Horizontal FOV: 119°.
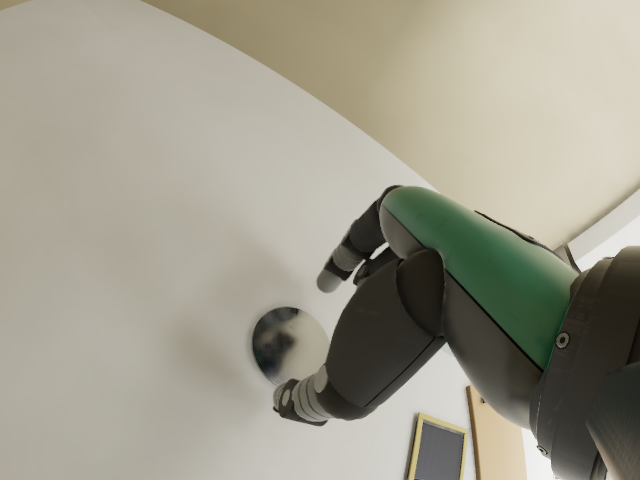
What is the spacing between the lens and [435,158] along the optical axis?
2.720 feet

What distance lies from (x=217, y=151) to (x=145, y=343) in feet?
0.696

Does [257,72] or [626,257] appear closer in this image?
[626,257]

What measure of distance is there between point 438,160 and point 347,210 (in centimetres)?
58.6

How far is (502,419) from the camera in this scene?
1.006 ft

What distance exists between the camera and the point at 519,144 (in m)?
0.715

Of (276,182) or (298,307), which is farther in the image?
(276,182)

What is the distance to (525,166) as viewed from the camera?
0.749 metres

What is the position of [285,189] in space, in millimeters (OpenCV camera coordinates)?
(-38, -55, 334)

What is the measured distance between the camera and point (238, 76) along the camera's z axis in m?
0.421

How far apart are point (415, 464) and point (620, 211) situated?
1025mm

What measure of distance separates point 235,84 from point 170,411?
1.372ft

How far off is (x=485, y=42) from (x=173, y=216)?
78.0 centimetres

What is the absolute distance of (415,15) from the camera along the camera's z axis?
1.912ft

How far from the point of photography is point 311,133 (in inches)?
16.97

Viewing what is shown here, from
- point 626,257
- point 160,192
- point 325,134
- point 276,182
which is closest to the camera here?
point 626,257

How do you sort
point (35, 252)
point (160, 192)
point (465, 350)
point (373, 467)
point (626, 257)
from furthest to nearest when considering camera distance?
1. point (160, 192)
2. point (373, 467)
3. point (35, 252)
4. point (465, 350)
5. point (626, 257)

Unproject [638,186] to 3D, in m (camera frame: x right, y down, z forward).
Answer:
(1.057, -0.178, 0.618)

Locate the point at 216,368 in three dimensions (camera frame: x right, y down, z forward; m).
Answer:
(-0.072, 0.090, 0.195)

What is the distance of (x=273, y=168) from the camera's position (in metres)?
0.343

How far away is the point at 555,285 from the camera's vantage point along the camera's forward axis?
6.0 cm

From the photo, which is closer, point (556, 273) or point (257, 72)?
point (556, 273)

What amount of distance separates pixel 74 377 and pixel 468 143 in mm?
922
